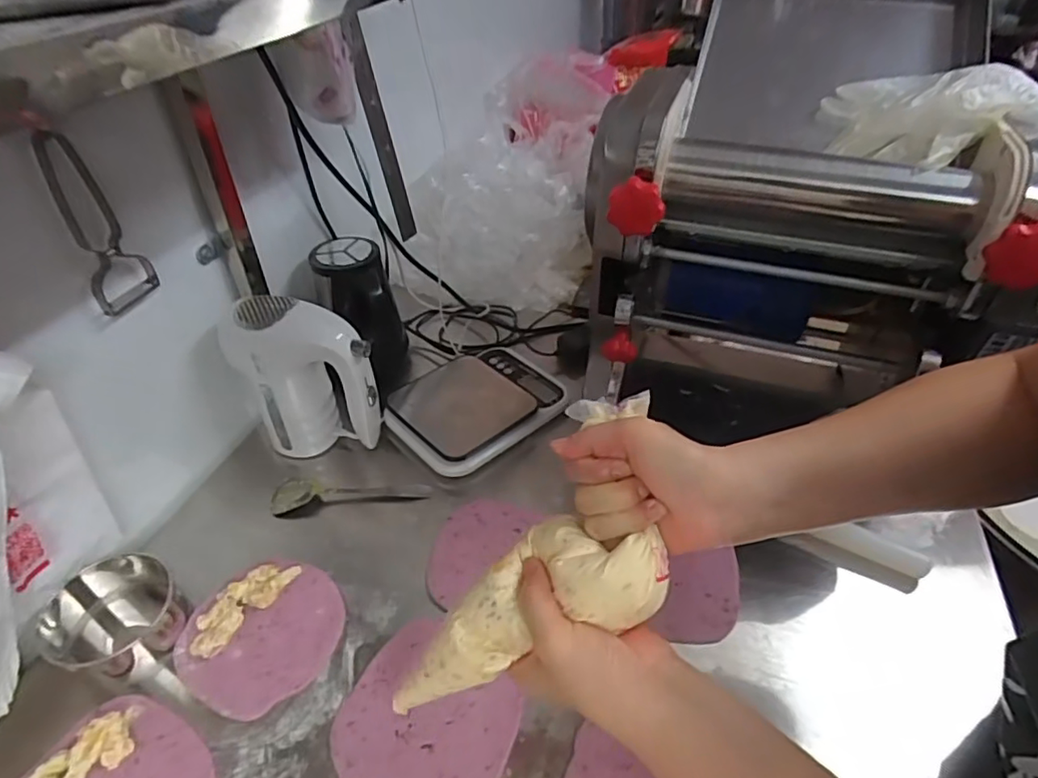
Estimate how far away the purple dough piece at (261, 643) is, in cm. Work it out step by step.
Edge pixels: (187, 689), (338, 588)
Real size ≈ 16.0 cm
Size in pixels = sqrt((338 - 187)^2 + (689 - 588)^2) = 182 px
Focal length ≈ 580 px
Distance from the camera = focal length * real size / size in pixels = 580 * 16.0 / 182 = 51.0 cm
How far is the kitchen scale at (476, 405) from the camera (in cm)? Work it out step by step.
Edge pixels: (409, 448), (536, 365)
Real size ≈ 18.8 cm
Size in pixels = sqrt((536 - 409)^2 + (448 - 365)^2) = 152 px
Distance from the camera = focal length * real size / size in pixels = 580 * 18.8 / 152 = 71.7 cm
